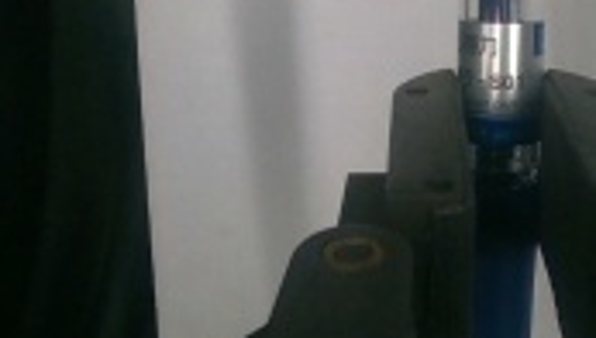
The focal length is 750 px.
| camera depth of the spot at pixel x=432, y=64 | 189mm |
| camera depth of the spot at pixel x=81, y=249 | 238mm |
| camera depth of the spot at pixel x=173, y=125 | 200mm |
| camera depth of the spot at pixel x=32, y=163 | 230mm |
| camera depth of the spot at pixel x=25, y=273 | 238mm |
